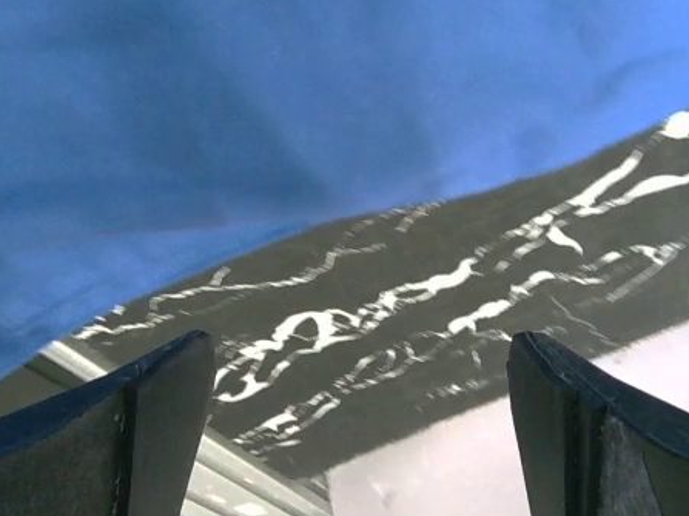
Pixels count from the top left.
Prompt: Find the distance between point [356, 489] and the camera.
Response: The camera is 39.8 cm from point [356, 489].

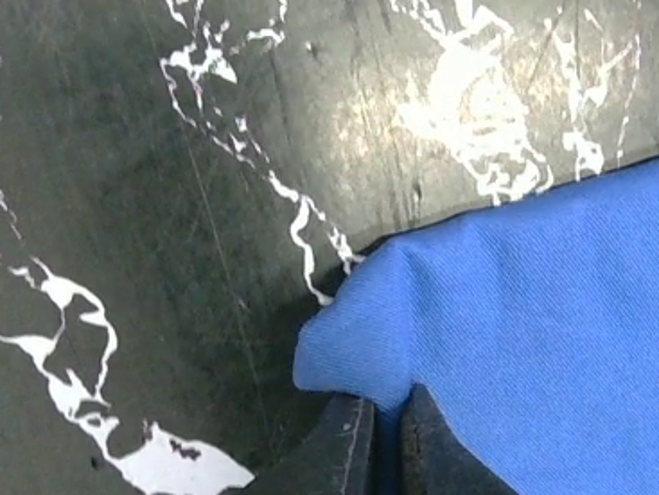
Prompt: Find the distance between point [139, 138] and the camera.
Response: The camera is 13.7 cm from point [139, 138].

